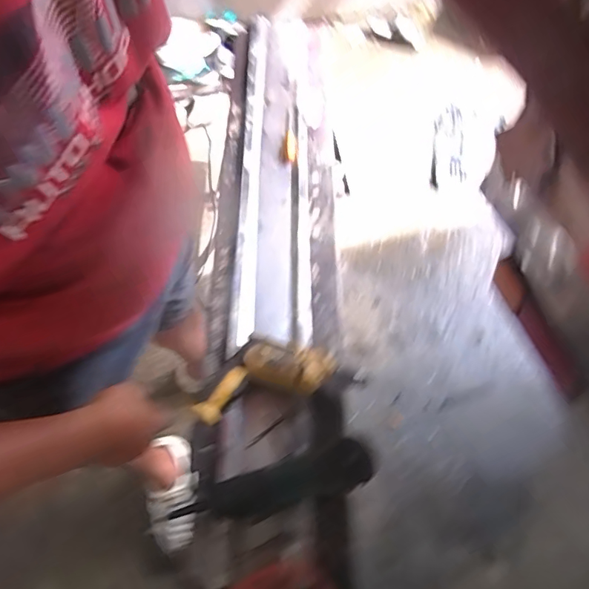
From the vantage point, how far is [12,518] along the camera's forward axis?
1.232m

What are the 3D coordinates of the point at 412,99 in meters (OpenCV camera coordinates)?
(0.494, -0.816, 1.948)

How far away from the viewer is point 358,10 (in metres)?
1.989

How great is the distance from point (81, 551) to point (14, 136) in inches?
51.39

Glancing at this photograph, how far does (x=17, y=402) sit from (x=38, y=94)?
454 mm

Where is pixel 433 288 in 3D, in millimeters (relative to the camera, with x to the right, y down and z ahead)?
(448, -20, 1504)

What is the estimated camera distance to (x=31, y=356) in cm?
50.4

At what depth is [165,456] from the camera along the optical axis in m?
1.188

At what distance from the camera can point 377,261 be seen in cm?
158.9

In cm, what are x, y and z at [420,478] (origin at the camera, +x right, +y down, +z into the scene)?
(34.6, 50.6, 128.5)

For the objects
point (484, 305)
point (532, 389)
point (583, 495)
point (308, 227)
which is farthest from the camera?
point (484, 305)

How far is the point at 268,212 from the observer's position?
1.045 meters

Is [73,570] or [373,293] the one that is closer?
[73,570]

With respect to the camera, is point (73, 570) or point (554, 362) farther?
point (73, 570)

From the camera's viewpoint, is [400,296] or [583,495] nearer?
[583,495]

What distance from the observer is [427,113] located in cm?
187.8

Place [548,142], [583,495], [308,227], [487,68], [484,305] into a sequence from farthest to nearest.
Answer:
[487,68], [484,305], [583,495], [308,227], [548,142]

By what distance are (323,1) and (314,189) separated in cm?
137.3

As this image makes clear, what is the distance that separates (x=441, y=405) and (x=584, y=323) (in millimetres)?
832

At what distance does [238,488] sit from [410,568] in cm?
71.3

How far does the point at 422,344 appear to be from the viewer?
144.0cm

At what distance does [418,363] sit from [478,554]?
512 millimetres

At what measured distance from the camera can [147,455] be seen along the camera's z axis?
1.174 meters
